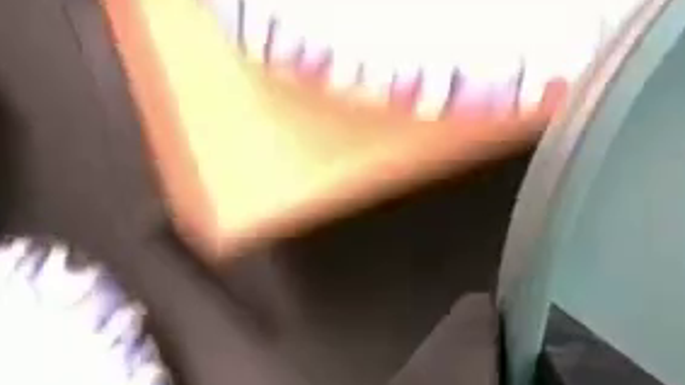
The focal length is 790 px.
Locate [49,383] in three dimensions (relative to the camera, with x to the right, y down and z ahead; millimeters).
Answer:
(-133, 89, 382)

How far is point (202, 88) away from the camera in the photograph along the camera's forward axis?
26.4cm

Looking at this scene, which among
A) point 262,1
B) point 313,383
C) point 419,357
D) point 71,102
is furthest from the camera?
point 71,102

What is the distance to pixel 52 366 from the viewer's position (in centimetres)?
38.4

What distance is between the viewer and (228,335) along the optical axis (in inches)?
15.15

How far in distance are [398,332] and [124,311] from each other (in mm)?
123

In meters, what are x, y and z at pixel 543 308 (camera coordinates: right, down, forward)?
(0.023, 0.013, 0.088)

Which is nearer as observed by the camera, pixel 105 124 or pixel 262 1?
pixel 262 1

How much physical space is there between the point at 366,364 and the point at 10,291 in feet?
0.54

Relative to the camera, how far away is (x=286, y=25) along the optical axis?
23.0 cm

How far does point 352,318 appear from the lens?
15.01 inches

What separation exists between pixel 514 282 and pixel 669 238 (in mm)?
41

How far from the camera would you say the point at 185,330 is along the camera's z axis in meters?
0.39

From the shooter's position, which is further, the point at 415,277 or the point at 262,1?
the point at 415,277

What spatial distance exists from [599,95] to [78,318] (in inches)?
12.93

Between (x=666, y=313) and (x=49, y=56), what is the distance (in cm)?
40.4

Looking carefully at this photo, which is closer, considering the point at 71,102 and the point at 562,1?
the point at 562,1

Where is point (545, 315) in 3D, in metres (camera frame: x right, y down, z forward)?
(0.024, 0.014, 0.089)

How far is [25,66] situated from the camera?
1.489ft

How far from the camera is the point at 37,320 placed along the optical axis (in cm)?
38.6

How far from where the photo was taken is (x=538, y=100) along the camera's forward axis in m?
0.24

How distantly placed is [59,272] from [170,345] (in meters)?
0.06

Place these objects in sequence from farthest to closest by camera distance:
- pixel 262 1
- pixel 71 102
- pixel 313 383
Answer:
pixel 71 102, pixel 313 383, pixel 262 1
